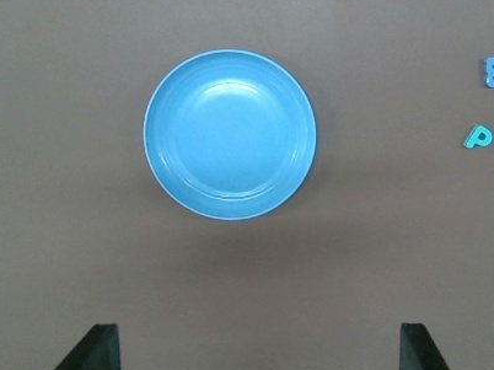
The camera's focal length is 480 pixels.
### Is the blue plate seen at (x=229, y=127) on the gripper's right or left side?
Left

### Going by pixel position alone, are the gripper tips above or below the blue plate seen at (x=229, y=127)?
Below

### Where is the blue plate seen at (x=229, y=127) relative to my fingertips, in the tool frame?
Left 6.4 centimeters, up 5.9 centimeters, forward 40.8 centimeters

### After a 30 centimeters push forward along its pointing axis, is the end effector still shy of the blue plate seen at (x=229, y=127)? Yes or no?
Yes

